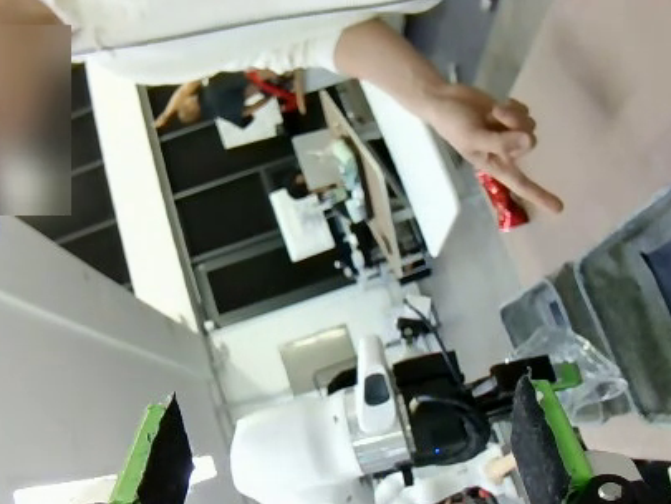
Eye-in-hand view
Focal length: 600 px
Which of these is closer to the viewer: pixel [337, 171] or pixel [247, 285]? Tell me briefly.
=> Pretty sure it's pixel [337, 171].
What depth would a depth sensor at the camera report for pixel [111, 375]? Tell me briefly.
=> The camera is 3.42 metres from pixel [111, 375].
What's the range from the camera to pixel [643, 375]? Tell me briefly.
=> Close to 0.65 metres.
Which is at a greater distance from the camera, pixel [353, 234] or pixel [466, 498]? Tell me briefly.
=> pixel [353, 234]
